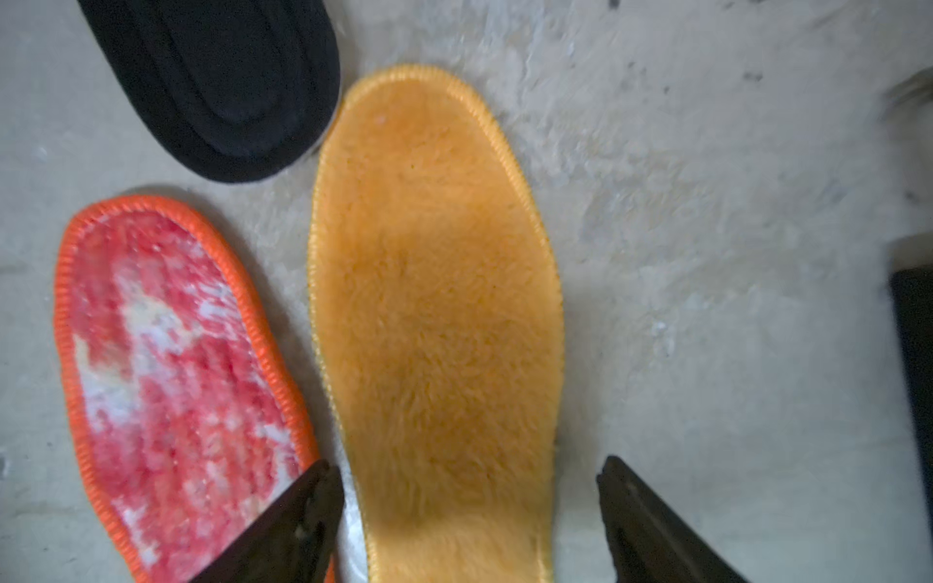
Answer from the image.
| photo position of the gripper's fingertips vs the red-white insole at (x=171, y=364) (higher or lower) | lower |
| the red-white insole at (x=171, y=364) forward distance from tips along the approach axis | 0.021m |
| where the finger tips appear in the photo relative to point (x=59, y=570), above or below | above |
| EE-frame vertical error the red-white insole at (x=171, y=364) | up by 0.021m |
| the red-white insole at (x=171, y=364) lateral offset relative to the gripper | left by 0.095m |
